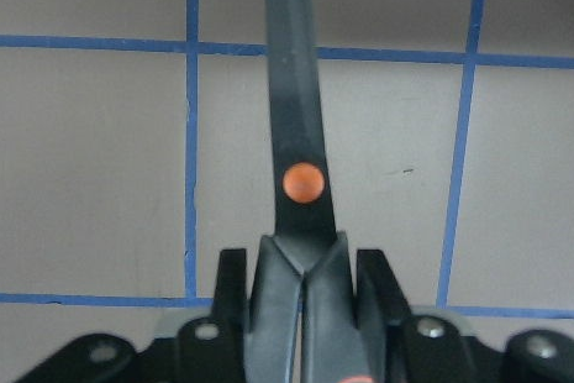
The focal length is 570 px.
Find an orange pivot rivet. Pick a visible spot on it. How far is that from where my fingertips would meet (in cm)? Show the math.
Where the fingertips would meet: at (300, 327), depth ≈ 16.0 cm
Orange pivot rivet: at (304, 179), depth ≈ 14.9 cm
Ahead = object depth - fingertip depth = 14.9 - 16.0 = -1.1 cm
Right of the fingertips ≈ 0.0 cm
Down from the fingertips ≈ -4.3 cm
Distance = √(ahead² + right² + down²) = √((-1.1)² + 0.0² + (-4.3)²) = 4.4 cm
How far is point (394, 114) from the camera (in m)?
0.498
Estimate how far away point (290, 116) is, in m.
0.151
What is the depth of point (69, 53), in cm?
48.8
